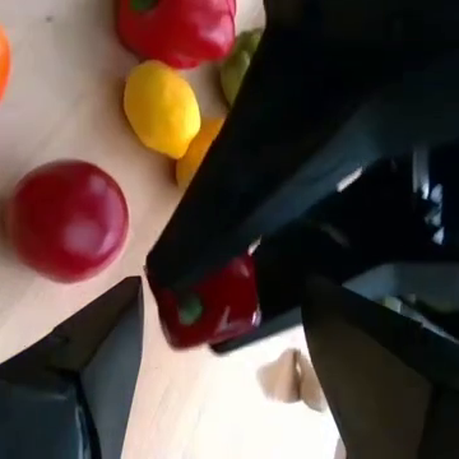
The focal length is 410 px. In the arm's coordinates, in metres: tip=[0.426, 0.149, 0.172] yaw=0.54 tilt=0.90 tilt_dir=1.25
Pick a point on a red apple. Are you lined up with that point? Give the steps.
Red apple: at (66, 219)
Spot straight below the gripper: (217, 300)
Offset right in the image: about 0.019 m (measured parallel to the ground, though from here the point appears left of the landing spot)
Offset up in the image: about 0.042 m
Image right, in the arm's axes = (cos(yaw), sin(yaw)) = (cos(0.54), sin(0.54)) = (0.858, 0.514)
Image up, in the arm's axes = (-sin(yaw), cos(yaw)) = (-0.514, 0.858)
Move = offset right * image right + offset up * image up = 0.019 * (0.858, 0.514) + 0.042 * (-0.514, 0.858) = (-0.005, 0.046) m
New position = tip + move = (0.426, 0.149) + (-0.005, 0.046) = (0.421, 0.195) m
Length of the move = sqrt((-0.005)^2 + 0.046^2) = 0.046 m
Lined up (within 0.02 m)? 0.046 >= 0.02, so no
